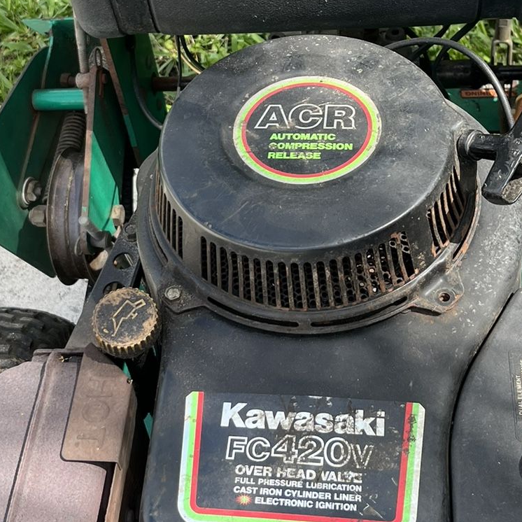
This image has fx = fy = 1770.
> the rusty metal plate at column 99, row 412 how wide
I need it in meters. Digits only.
0.038
> How wide does the engine shroud measure, in meters? Digits only.
0.208
> Camera-to-engine shroud range, in meters? Digits only.
1.136
